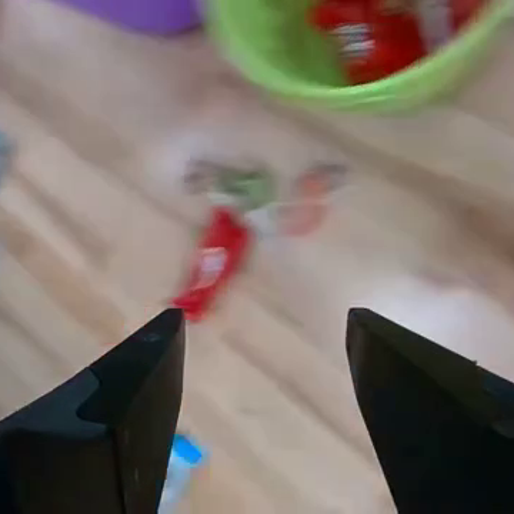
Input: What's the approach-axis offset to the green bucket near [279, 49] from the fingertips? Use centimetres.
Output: 19.8
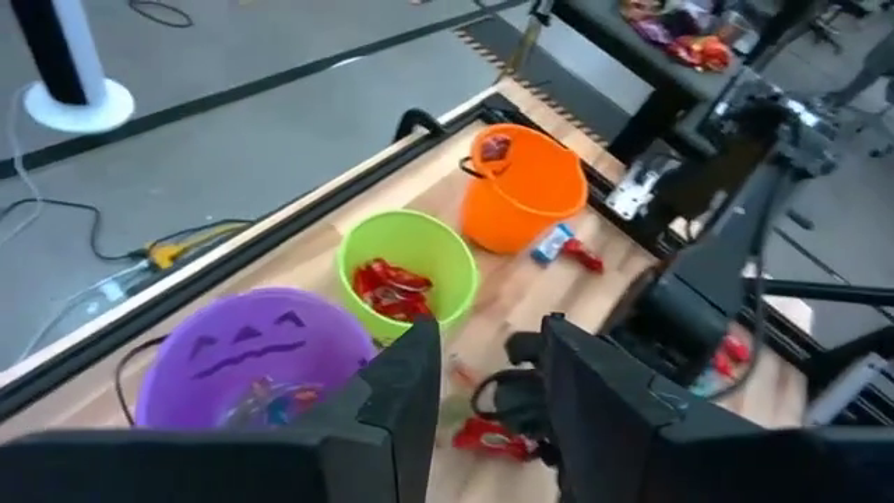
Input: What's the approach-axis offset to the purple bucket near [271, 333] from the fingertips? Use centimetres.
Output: 28.1
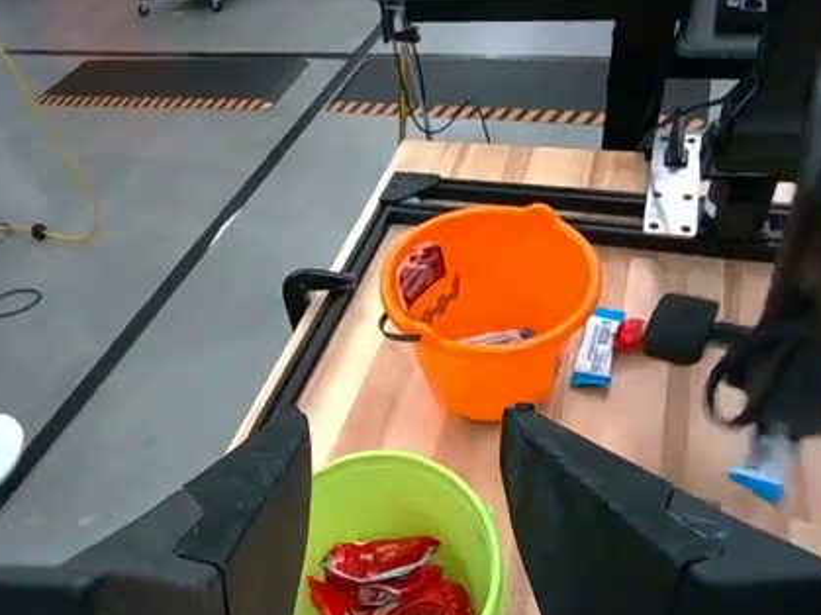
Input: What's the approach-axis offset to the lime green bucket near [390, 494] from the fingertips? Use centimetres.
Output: 27.6
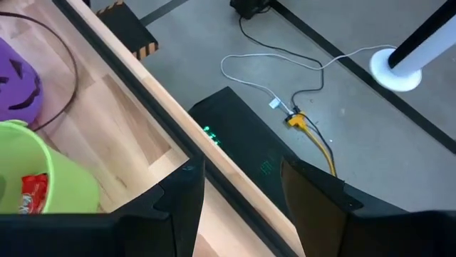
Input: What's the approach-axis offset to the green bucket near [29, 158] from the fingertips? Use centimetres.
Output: 16.1
